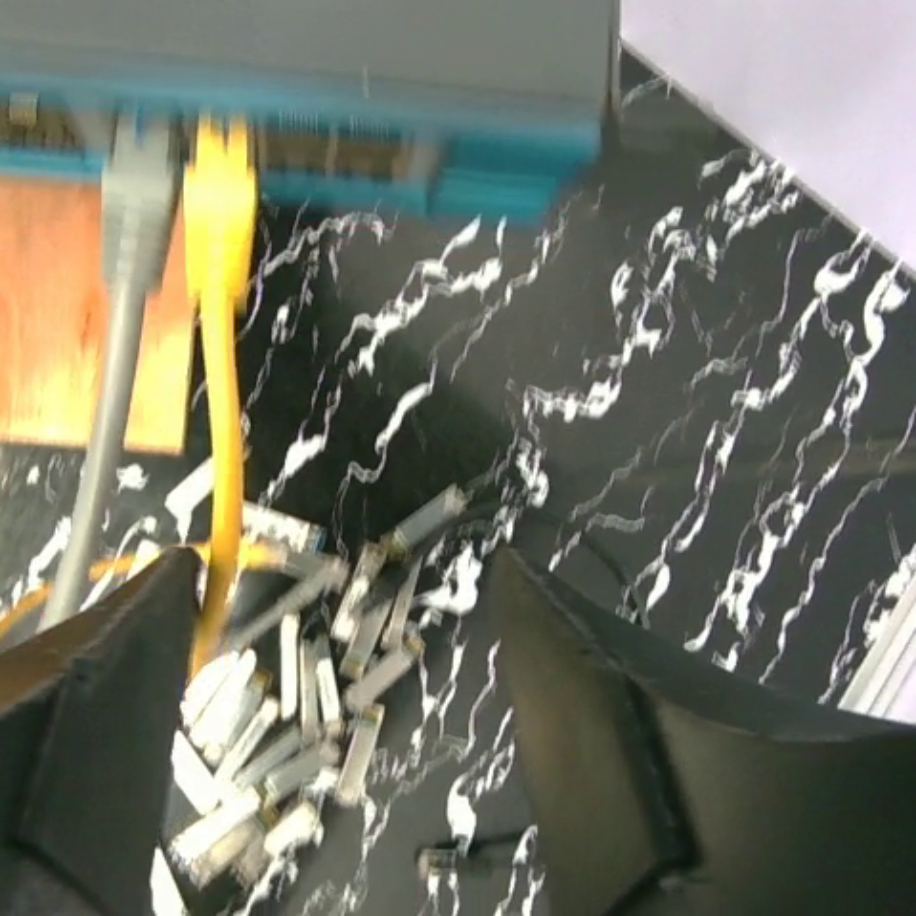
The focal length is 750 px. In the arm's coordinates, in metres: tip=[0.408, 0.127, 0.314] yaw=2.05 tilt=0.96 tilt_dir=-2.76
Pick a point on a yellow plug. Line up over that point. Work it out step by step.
Yellow plug: pixel (220, 174)
Spot straight below the gripper: (281, 541)
Gap right in the image ≈ -0.024 m
Gap up in the image ≈ 0.072 m
Image right, in the arm's axes = (cos(yaw), sin(yaw)) = (cos(2.05), sin(2.05)) = (-0.461, 0.887)
Image up, in the arm's axes = (-sin(yaw), cos(yaw)) = (-0.887, -0.461)
Move = gap right × image right + gap up × image up = -0.024 × (-0.461, 0.887) + 0.072 × (-0.887, -0.461) = (-0.053, -0.054) m
Goal = tip + move = (0.408, 0.127) + (-0.053, -0.054) = (0.355, 0.073) m
Length of the move = √((-0.053)² + (-0.054)²) = 0.076 m
Lined up before the move (within 0.02 m)? 0.076 ≥ 0.02, so no
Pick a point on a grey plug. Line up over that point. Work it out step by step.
Grey plug: pixel (130, 184)
Spot straight below the gripper: (281, 541)
Gap right in the image ≈ -0.040 m
Gap up in the image ≈ 0.070 m
Image right, in the arm's axes = (cos(yaw), sin(yaw)) = (cos(2.05), sin(2.05)) = (-0.461, 0.887)
Image up, in the arm's axes = (-sin(yaw), cos(yaw)) = (-0.887, -0.461)
Move = gap right × image right + gap up × image up = -0.040 × (-0.461, 0.887) + 0.070 × (-0.887, -0.461) = (-0.044, -0.068) m
Goal = tip + move = (0.408, 0.127) + (-0.044, -0.068) = (0.364, 0.059) m
Length of the move = √((-0.044)² + (-0.068)²) = 0.081 m
Lined up before the move (within 0.02 m)? 0.081 ≥ 0.02, so no
